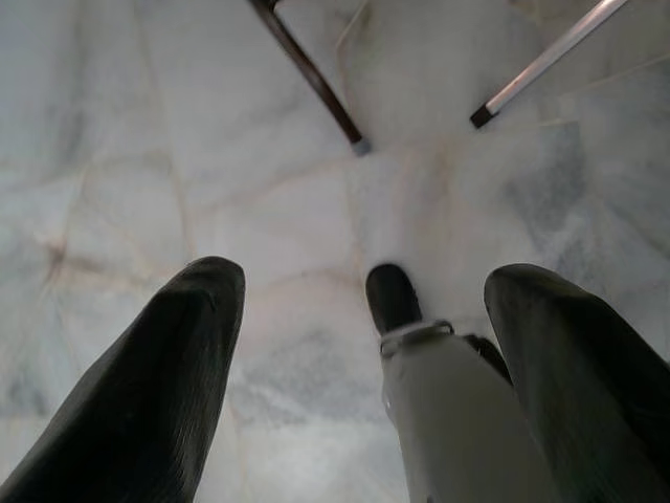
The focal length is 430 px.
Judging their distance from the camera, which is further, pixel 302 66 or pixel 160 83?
pixel 160 83

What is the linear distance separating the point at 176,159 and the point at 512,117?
0.514 m

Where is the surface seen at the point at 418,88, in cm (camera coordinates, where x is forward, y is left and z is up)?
(64.2, -11.9, 24.3)

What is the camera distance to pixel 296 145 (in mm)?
649

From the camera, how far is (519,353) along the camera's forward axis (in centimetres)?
8.7

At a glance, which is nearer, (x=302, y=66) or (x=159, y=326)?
(x=159, y=326)

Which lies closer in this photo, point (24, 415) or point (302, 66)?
point (302, 66)

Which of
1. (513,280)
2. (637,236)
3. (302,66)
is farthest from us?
(637,236)

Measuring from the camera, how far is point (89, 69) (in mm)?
657

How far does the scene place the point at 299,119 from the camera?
2.122 ft

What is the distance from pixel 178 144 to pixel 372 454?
56.7 cm

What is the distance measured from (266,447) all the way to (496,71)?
2.217ft

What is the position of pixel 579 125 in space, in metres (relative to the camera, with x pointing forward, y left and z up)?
(0.638, -0.361, 0.188)

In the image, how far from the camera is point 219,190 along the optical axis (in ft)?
2.150

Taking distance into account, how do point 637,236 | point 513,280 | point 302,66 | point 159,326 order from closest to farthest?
point 159,326 → point 513,280 → point 302,66 → point 637,236

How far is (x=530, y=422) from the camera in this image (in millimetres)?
86

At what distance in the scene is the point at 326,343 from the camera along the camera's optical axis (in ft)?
2.158

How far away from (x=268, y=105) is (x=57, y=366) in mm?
530

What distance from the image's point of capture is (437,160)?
2.114ft

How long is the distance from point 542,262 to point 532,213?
77mm

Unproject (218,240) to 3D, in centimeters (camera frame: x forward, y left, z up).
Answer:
(65.8, 18.6, 1.5)

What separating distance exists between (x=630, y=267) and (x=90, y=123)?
858 millimetres

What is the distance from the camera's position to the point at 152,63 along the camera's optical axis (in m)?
0.652
